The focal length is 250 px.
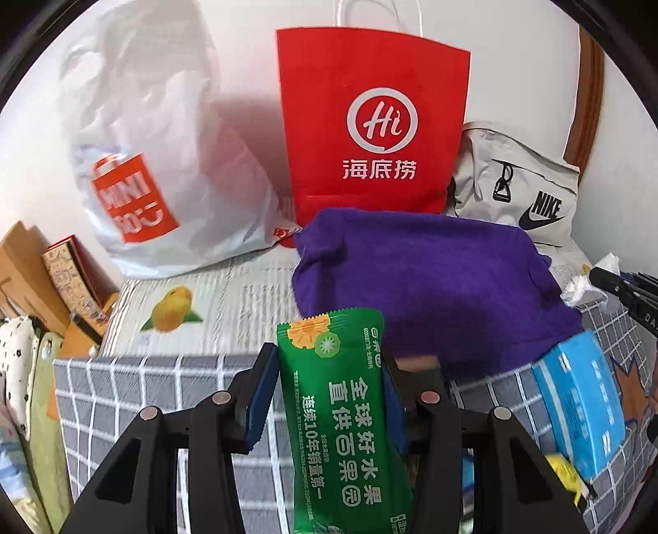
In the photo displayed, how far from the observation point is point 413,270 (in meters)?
0.294

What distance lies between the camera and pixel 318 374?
3.93 inches

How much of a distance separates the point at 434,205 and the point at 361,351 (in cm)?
31.4

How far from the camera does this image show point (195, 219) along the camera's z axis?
22.4cm

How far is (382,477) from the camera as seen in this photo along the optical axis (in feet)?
0.249

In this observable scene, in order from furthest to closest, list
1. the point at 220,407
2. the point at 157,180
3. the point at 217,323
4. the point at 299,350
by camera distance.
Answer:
1. the point at 217,323
2. the point at 157,180
3. the point at 299,350
4. the point at 220,407

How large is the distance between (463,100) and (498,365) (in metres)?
0.308

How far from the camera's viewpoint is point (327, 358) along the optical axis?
103mm

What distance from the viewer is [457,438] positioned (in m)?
0.055

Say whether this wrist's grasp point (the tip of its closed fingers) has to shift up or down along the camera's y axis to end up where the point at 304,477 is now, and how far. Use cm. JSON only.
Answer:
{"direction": "down", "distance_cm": 4.4}

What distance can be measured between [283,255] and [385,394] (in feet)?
0.833

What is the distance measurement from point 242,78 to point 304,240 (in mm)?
274

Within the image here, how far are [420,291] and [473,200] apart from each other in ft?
0.668

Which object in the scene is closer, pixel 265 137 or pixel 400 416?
pixel 400 416

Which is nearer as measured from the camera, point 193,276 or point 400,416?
point 400,416

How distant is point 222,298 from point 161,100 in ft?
0.723

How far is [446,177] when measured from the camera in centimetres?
30.3

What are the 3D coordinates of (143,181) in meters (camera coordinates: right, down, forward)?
(-0.162, -0.094, 0.169)

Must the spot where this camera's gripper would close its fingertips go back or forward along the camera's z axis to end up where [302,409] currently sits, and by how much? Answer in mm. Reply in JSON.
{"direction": "back", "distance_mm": 37}

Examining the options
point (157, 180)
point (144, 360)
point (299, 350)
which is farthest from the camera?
point (144, 360)

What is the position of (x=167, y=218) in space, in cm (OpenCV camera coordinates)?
(-15.4, -6.6, 20.8)

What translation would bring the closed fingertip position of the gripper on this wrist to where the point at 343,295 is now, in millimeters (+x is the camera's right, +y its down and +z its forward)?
(20, -25, 138)

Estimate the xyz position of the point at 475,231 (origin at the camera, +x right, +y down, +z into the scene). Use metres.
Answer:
(0.223, -0.080, 0.322)

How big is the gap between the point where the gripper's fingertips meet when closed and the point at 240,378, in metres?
0.052

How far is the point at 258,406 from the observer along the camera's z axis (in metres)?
0.078

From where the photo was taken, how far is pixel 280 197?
346 mm

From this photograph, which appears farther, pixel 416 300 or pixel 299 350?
pixel 416 300
